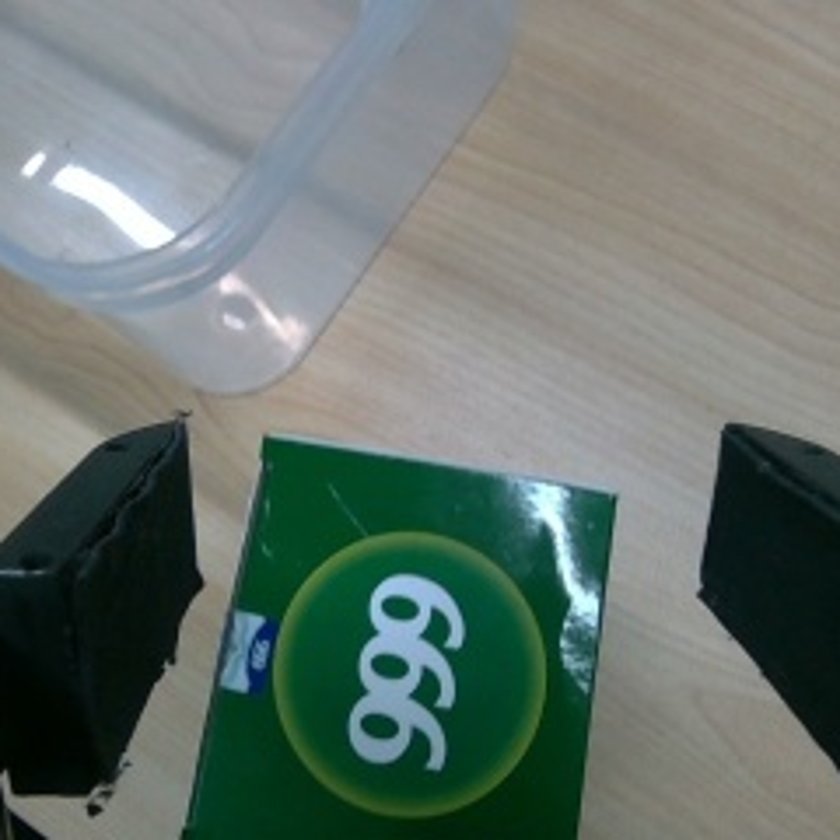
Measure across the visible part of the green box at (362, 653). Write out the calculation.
Actual size ≈ 7.2 cm
Opposite edges: (229, 637), (593, 683)
Size in the image = sqrt((593 - 229)^2 + (683 - 637)^2) = 367 px
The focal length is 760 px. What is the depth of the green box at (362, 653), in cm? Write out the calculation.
Distance = focal length * actual size / size in the image = 760 * 7.2 / 367 = 14.9 cm
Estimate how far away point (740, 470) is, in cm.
9.1
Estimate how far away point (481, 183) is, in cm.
25.7
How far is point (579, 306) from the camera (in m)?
0.245
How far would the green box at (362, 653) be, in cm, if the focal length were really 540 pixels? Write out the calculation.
Distance = focal length * actual size / size in the image = 540 * 7.2 / 367 = 10.6 cm
